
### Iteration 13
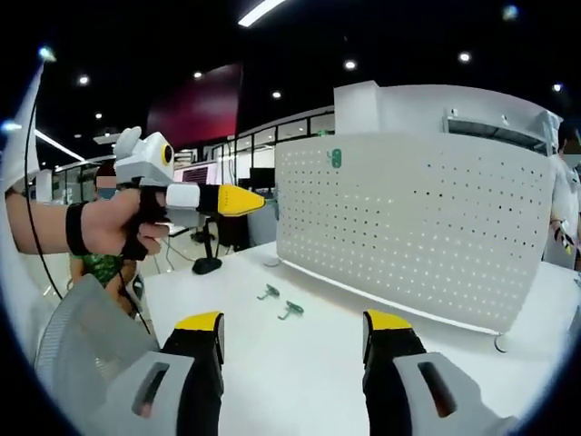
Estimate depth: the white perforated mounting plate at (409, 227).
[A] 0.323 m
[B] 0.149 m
A

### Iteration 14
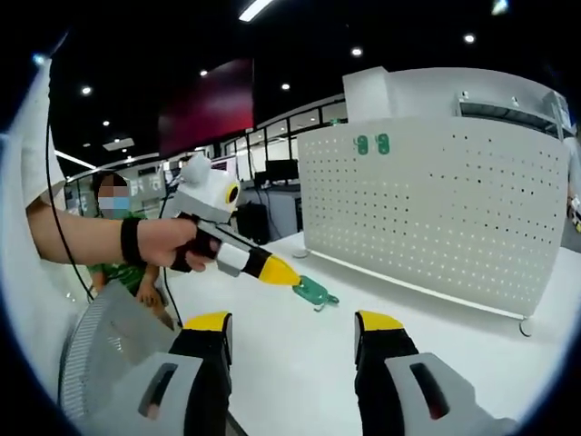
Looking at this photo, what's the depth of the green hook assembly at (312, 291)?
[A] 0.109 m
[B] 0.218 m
B
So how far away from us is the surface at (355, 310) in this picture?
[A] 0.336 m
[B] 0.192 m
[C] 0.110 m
A
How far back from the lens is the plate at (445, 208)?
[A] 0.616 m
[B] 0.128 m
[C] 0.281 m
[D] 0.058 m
C

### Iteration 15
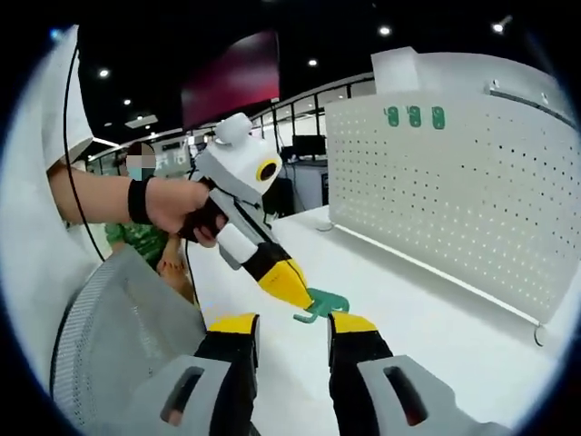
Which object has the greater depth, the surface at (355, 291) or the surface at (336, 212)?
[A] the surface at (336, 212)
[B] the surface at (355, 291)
A
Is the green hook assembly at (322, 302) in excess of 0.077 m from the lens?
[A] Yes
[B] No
A
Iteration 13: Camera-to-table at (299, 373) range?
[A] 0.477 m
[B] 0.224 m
B
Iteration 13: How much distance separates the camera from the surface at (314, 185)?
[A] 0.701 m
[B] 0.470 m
B
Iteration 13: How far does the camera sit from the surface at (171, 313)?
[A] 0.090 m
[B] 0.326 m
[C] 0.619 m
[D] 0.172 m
B
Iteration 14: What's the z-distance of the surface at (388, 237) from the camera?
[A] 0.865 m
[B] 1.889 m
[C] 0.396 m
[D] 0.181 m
C
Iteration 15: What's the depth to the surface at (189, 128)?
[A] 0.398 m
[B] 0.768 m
B
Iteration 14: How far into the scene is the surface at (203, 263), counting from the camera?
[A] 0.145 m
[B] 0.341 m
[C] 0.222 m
C
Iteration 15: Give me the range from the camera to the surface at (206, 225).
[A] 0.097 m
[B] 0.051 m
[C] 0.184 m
C
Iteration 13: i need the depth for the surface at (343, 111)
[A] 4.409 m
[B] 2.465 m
B
